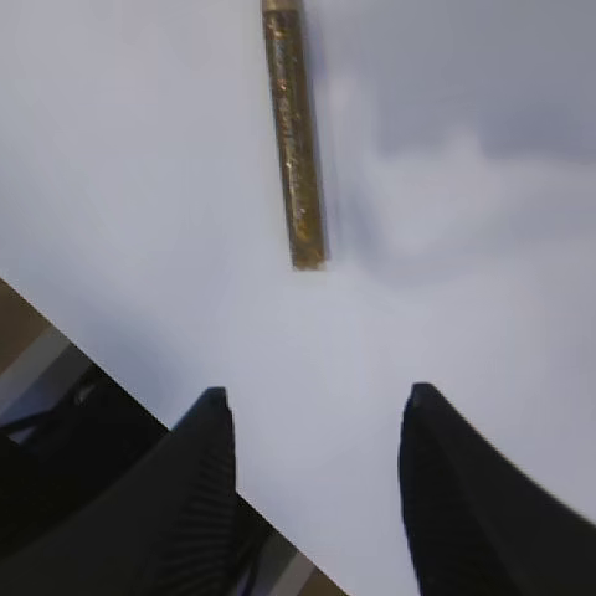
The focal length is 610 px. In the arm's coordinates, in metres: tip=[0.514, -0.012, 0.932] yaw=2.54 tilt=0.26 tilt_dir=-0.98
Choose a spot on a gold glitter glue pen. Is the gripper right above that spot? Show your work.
Gold glitter glue pen: at (284, 30)
Spot straight below the gripper: (386, 229)
Gap right in the picture ≈ -0.039 m
Gap up in the picture ≈ 0.075 m
Picture right, in the arm's axes = (cos(yaw), sin(yaw)) = (cos(2.54), sin(2.54)) = (-0.824, 0.566)
Picture up, in the arm's axes = (-sin(yaw), cos(yaw)) = (-0.566, -0.824)
Move = gap right * picture right + gap up * picture up = -0.039 * (-0.824, 0.566) + 0.075 * (-0.566, -0.824) = (-0.010, -0.084) m
Goal = tip + move = (0.514, -0.012) + (-0.010, -0.084) = (0.504, -0.096) m
Length of the move = sqrt((-0.010)^2 + (-0.084)^2) = 0.085 m
Lined up (within 0.02 m)? 0.085 >= 0.02, so no
